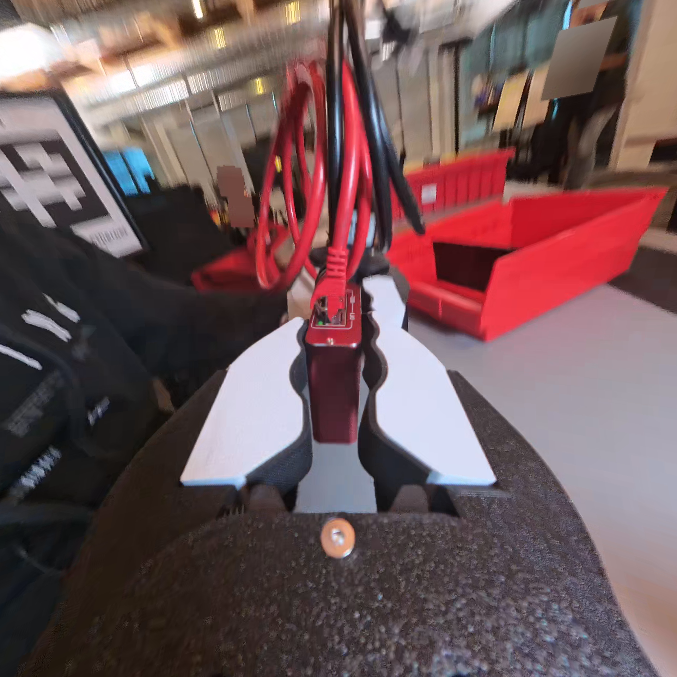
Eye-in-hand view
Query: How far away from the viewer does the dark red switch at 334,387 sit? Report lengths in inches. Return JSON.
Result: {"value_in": 4.9}
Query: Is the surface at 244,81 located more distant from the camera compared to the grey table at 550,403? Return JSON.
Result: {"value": true}
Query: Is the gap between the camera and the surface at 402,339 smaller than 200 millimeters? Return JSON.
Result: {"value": true}
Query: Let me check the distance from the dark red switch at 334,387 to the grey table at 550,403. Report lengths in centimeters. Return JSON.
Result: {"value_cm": 22.9}
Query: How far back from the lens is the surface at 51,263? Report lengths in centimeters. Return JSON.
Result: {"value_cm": 30.5}
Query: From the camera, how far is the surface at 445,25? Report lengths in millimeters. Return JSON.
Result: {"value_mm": 4458}
